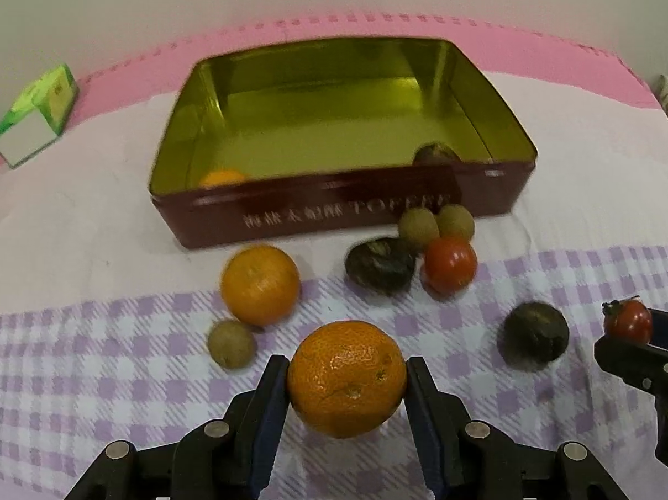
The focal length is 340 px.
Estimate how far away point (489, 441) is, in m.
0.069
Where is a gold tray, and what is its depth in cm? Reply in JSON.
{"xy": [323, 125], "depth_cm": 25.8}
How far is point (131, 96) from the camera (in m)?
0.304
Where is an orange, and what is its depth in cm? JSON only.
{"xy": [345, 379], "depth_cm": 10.0}
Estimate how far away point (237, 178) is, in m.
0.190
